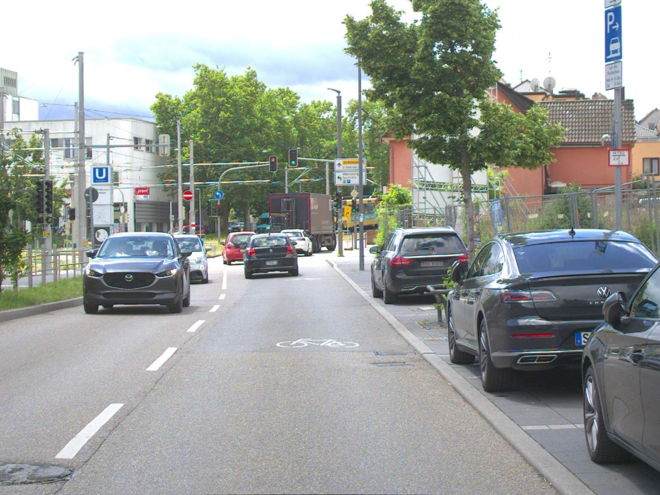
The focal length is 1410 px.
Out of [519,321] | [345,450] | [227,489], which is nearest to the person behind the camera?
[227,489]

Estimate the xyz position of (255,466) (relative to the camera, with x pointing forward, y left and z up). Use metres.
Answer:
(9.08, 0.48, -1.40)

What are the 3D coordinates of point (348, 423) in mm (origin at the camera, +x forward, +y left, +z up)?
(11226, -147, -1383)

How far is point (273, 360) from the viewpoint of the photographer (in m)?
16.4

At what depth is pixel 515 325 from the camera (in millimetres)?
11867

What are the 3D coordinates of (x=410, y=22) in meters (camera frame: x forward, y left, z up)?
(20.30, -1.16, 3.20)

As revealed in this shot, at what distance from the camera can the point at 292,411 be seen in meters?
12.0

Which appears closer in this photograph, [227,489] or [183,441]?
[227,489]

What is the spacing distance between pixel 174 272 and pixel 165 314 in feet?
4.27

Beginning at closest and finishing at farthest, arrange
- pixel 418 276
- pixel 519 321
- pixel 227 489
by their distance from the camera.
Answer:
pixel 227 489 → pixel 519 321 → pixel 418 276

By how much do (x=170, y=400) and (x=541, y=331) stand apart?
3422 mm

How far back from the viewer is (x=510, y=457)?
31.3 ft

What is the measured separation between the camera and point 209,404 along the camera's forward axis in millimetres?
12362

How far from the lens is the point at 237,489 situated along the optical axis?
27.3 feet

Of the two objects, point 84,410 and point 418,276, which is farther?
point 418,276

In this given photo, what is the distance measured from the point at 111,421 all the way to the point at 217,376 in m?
3.58

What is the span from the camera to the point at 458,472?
9.02m

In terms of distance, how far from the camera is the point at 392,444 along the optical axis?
33.3 feet

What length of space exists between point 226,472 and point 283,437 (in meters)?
1.55

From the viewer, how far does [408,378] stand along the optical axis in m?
14.5

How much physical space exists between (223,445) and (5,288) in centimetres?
1775

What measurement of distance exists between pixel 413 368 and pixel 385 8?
22.1 ft

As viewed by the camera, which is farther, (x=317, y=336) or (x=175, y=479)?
(x=317, y=336)
